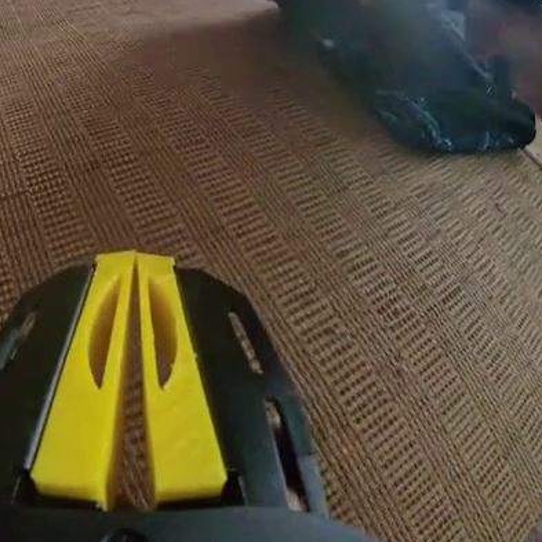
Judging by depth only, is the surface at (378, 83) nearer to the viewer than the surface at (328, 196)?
nope
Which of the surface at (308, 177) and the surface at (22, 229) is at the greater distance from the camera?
the surface at (308, 177)
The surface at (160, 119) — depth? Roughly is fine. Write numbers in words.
three hundred seventy-seven millimetres
